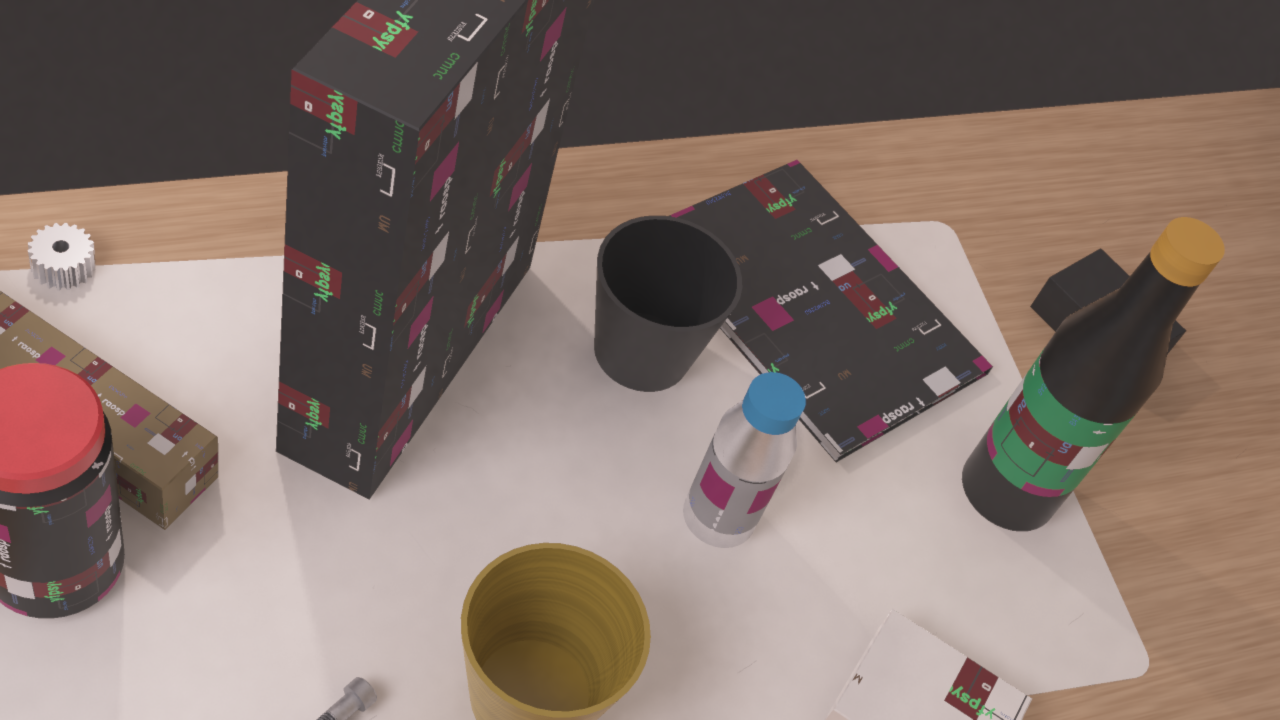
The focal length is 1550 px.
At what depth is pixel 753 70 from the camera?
2224mm

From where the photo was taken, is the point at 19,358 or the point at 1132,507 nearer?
the point at 19,358

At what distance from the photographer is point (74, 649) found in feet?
2.485

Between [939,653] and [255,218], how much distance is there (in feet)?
1.554

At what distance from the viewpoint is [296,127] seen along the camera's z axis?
64.6 centimetres

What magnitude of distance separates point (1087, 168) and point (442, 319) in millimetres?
547

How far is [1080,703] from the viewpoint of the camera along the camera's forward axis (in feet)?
2.817

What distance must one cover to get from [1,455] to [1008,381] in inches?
23.68

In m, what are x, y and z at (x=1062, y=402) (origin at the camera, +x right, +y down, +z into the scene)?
(0.225, 0.023, 0.829)

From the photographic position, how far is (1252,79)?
2458 mm

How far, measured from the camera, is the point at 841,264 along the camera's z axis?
39.51 inches

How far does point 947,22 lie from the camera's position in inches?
93.79

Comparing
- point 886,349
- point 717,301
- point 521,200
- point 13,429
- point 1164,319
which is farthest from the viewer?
point 886,349

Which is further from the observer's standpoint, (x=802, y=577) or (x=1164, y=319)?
(x=802, y=577)

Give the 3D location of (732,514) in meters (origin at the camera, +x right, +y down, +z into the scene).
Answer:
(0.050, 0.084, 0.840)

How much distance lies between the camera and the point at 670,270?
0.928m

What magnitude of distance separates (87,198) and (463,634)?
1.274 feet

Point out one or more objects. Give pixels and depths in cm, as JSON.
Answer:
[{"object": "box", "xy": [410, 211], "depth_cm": 65.7}, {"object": "cup", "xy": [662, 291], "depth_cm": 93.9}]
